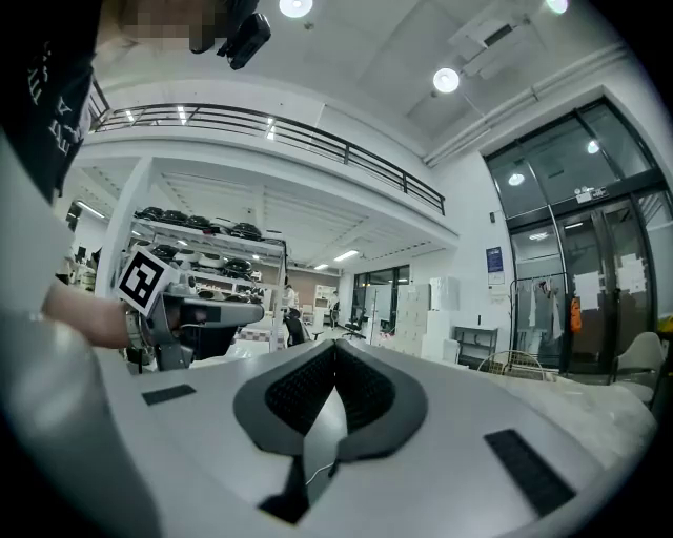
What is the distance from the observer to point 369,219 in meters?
2.75

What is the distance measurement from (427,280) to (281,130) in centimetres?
425.1

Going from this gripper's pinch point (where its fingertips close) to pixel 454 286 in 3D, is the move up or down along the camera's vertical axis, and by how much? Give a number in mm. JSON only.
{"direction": "down", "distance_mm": 396}

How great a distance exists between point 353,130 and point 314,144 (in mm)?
1306

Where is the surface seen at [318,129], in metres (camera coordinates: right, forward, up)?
(-0.325, 2.158, 2.215)

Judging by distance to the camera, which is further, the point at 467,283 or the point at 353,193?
the point at 467,283

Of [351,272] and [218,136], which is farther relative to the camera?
[351,272]

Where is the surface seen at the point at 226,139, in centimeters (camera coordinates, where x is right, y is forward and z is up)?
(-124.3, 128.5, 139.5)

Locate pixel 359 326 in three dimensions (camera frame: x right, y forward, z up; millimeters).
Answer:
(758, 5393, -2227)

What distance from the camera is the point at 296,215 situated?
9.782ft

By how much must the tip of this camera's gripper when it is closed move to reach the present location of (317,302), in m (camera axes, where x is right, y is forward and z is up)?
(-0.816, 6.076, -1.478)

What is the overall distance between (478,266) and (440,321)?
50.15 inches

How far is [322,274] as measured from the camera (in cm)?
664.5

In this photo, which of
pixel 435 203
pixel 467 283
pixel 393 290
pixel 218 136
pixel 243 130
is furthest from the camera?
pixel 393 290

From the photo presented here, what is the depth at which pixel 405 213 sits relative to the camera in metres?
2.33

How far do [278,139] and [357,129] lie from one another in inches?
69.87

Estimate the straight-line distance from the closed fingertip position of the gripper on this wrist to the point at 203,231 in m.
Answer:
1.83

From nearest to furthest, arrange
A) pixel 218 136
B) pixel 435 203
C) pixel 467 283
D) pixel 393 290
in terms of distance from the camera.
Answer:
pixel 218 136
pixel 467 283
pixel 435 203
pixel 393 290

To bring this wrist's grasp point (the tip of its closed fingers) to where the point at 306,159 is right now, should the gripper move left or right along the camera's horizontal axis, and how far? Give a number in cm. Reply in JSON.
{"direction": "left", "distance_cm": 36.0}

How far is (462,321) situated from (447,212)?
2417mm

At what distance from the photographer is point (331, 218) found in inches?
116.28

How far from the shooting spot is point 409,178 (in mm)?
2929

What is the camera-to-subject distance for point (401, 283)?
15.581ft

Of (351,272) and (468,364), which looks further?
(351,272)

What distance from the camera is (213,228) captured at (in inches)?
53.19

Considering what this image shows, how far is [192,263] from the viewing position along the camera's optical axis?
4.387 ft

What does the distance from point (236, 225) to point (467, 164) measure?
185.02 inches
